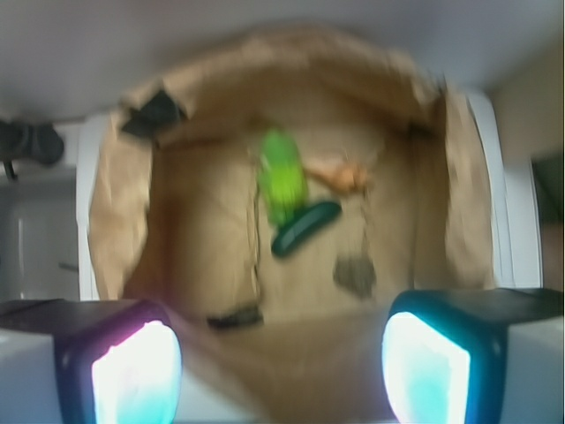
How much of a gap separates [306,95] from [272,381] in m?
0.219

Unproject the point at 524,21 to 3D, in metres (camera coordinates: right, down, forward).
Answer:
(0.174, -0.132, 0.169)

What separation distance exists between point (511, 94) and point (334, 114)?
0.534 feet

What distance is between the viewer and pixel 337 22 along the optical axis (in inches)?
7.11

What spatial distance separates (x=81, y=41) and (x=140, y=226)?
0.448 ft

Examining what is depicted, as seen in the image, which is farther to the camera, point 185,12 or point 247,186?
point 247,186

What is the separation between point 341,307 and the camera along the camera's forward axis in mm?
261

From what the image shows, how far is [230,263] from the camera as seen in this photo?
0.865 ft

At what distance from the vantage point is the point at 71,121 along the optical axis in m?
0.290

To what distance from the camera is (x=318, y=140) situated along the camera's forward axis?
271 mm

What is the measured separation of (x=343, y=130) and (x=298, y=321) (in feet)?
0.590

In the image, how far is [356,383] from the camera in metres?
0.173

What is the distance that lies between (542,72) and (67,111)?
1.383 feet

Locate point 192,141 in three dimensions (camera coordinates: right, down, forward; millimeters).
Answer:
(-71, -69, 270)

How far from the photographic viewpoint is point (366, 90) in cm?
20.9

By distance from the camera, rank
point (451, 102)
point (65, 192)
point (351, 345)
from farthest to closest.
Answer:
point (65, 192) > point (351, 345) > point (451, 102)

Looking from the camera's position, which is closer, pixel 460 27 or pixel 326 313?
pixel 460 27

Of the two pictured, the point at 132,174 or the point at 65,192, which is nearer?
the point at 132,174

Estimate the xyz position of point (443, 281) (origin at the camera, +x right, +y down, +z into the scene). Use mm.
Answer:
(121, 45, 196)

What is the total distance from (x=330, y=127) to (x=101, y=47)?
194 millimetres

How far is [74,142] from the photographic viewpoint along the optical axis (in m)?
0.290

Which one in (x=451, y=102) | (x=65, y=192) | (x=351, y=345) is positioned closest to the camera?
(x=451, y=102)

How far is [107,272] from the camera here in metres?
0.148
